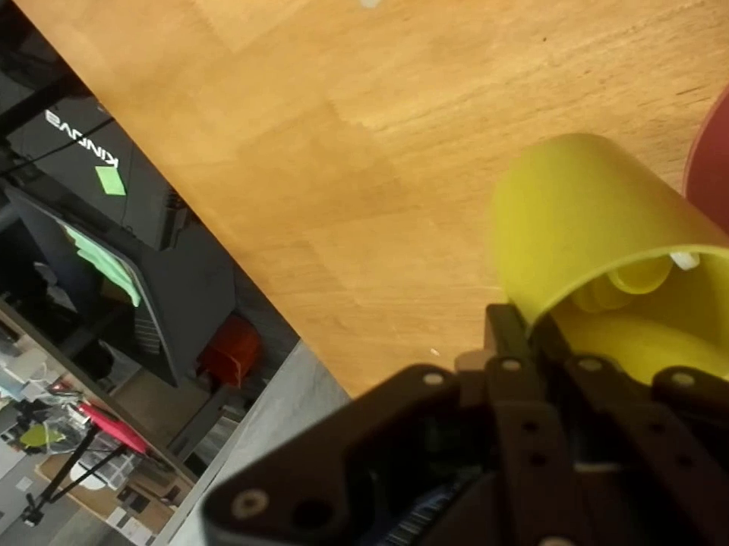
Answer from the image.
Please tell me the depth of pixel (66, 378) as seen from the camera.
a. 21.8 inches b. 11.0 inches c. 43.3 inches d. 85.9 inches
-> d
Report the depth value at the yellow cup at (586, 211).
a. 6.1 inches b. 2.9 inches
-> a
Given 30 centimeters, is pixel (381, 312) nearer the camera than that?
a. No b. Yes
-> a
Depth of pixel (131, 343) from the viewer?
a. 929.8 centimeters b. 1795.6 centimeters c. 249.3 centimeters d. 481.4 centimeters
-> c
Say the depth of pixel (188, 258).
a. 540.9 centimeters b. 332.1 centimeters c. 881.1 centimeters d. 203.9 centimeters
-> d
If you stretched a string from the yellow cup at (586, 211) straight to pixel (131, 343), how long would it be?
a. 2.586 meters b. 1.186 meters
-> a
